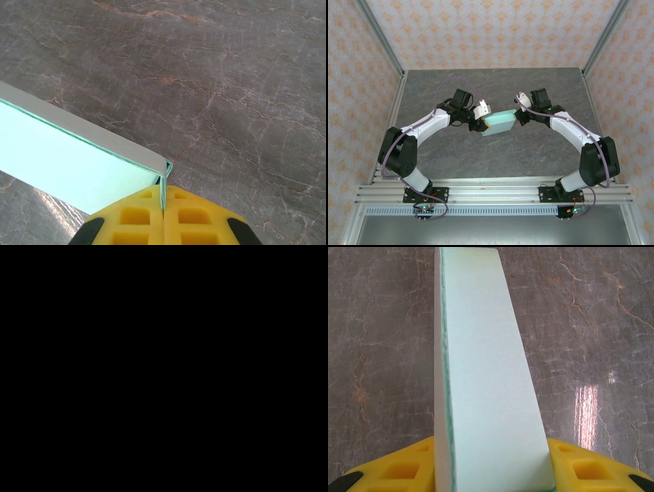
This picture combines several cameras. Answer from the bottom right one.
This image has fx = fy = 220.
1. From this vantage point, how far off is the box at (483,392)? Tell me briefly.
The distance from the camera to the box at (483,392) is 8.1 centimeters.
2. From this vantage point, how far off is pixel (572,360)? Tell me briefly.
The distance from the camera to pixel (572,360) is 25.4 centimeters.
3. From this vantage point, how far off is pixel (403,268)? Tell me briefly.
The distance from the camera to pixel (403,268) is 29.1 centimeters.
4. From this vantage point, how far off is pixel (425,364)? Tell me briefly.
The distance from the camera to pixel (425,364) is 24.1 centimeters.
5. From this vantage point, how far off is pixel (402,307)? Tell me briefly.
The distance from the camera to pixel (402,307) is 26.7 centimeters.
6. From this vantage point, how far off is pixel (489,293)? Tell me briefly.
The distance from the camera to pixel (489,293) is 11.5 centimeters.
